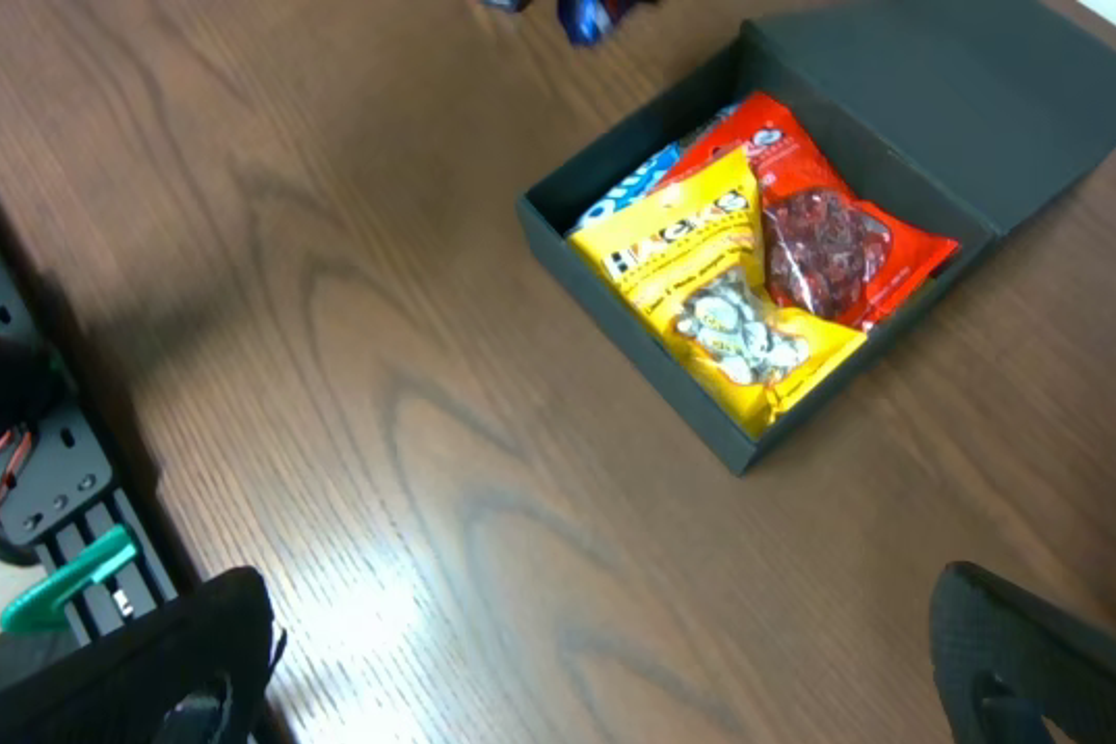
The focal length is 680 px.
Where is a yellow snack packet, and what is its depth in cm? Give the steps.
Pixel: (672, 250)
Edges: (654, 193), (821, 379)
Apparent size = sqrt((821 - 654)^2 + (379 - 193)^2) = 250 px
Physical size: about 14.0 cm
Depth = focal length * physical size / apparent size = 680 * 14.0 / 250 = 38.1 cm
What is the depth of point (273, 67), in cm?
54.4
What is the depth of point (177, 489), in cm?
43.3
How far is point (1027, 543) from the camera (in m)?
0.381
